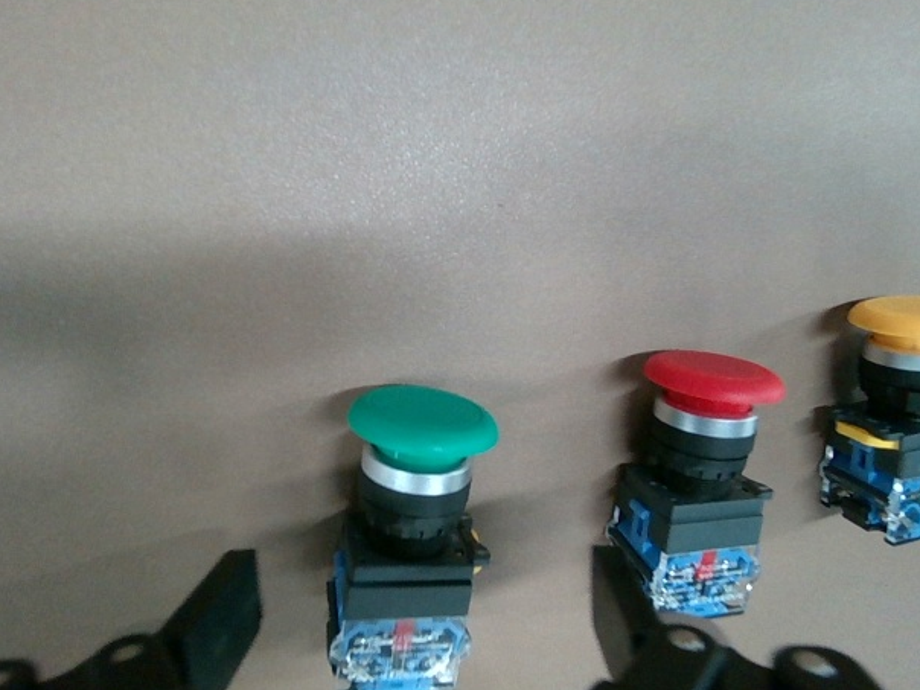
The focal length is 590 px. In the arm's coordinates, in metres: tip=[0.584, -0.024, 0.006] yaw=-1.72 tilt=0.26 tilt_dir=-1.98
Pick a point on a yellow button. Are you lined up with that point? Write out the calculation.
Yellow button: at (894, 419)
Where the gripper would land: (424, 559)
Error right in the picture ≈ 0.152 m
Error up in the picture ≈ 0.029 m
Picture right, in the arm's axes = (cos(yaw), sin(yaw)) = (cos(-1.72), sin(-1.72)) = (-0.149, -0.989)
Picture up, in the arm's axes = (-sin(yaw), cos(yaw)) = (0.989, -0.149)
Move = error right × picture right + error up × picture up = 0.152 × (-0.149, -0.989) + 0.029 × (0.989, -0.149) = (0.006, -0.155) m
New position = tip + move = (0.584, -0.024) + (0.006, -0.155) = (0.590, -0.179) m
Length of the move = √(0.006² + (-0.155)²) = 0.155 m
Lined up (within 0.02 m)? 0.155 ≥ 0.02, so no
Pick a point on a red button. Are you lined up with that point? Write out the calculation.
Red button: at (704, 482)
Where the gripper would land: (424, 559)
Error right in the picture ≈ 0.077 m
Error up in the picture ≈ 0.020 m
Picture right, in the arm's axes = (cos(yaw), sin(yaw)) = (cos(-1.72), sin(-1.72)) = (-0.149, -0.989)
Picture up, in the arm's axes = (-sin(yaw), cos(yaw)) = (0.989, -0.149)
Move = error right × picture right + error up × picture up = 0.077 × (-0.149, -0.989) + 0.020 × (0.989, -0.149) = (0.008, -0.079) m
New position = tip + move = (0.584, -0.024) + (0.008, -0.079) = (0.592, -0.103) m
Length of the move = √(0.008² + (-0.079)²) = 0.079 m
Lined up (within 0.02 m)? 0.079 ≥ 0.02, so no
